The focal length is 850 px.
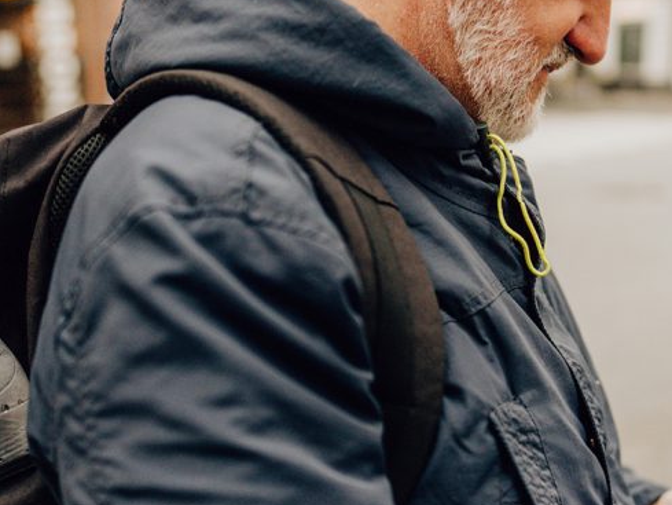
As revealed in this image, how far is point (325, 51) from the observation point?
1.02 m

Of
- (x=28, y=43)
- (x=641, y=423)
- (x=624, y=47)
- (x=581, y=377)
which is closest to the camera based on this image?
(x=581, y=377)

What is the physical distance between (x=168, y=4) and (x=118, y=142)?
0.22 m

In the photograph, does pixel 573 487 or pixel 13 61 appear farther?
pixel 13 61

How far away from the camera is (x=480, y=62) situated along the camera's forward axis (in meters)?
1.20

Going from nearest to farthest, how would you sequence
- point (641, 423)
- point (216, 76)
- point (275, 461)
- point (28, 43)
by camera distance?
point (275, 461) < point (216, 76) < point (641, 423) < point (28, 43)

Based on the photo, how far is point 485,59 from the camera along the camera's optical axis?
120 centimetres

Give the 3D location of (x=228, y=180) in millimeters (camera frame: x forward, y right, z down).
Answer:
(890, -106, -72)

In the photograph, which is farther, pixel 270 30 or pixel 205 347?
pixel 270 30

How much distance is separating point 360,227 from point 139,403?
0.29 m

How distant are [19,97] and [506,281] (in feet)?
44.0

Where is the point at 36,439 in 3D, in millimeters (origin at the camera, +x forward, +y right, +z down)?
(989, -328, 208)

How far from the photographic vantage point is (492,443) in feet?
3.31

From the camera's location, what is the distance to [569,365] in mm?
1193

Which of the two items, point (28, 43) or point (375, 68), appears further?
point (28, 43)

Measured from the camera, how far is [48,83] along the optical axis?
1319 cm

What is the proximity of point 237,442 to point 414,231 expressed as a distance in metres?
0.37

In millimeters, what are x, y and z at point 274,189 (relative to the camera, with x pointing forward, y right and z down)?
(894, -61, -65)

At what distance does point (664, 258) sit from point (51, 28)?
9245 millimetres

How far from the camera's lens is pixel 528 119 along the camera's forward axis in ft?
4.41

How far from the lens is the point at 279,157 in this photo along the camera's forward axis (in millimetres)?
925

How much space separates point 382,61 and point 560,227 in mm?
8335

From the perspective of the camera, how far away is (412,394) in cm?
94
